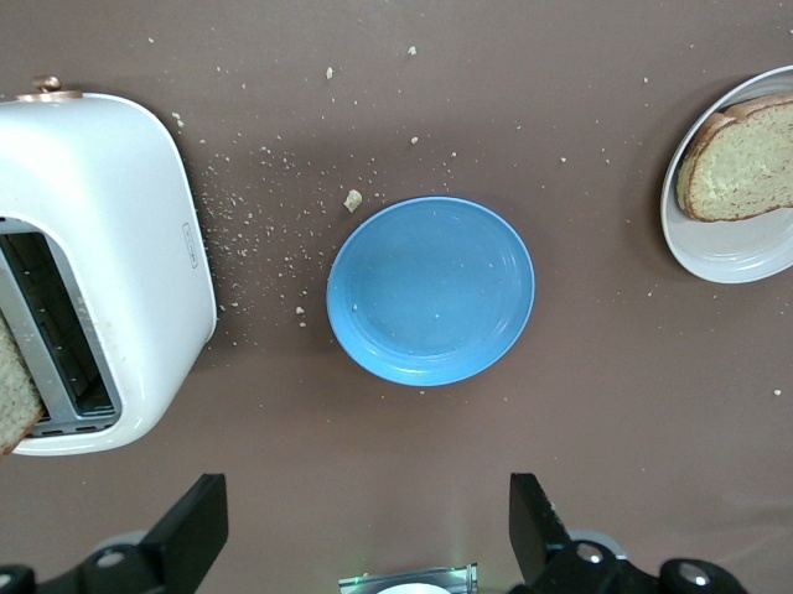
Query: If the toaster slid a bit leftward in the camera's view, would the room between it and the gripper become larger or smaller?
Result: larger
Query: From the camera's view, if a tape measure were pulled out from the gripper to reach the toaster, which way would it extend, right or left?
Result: left
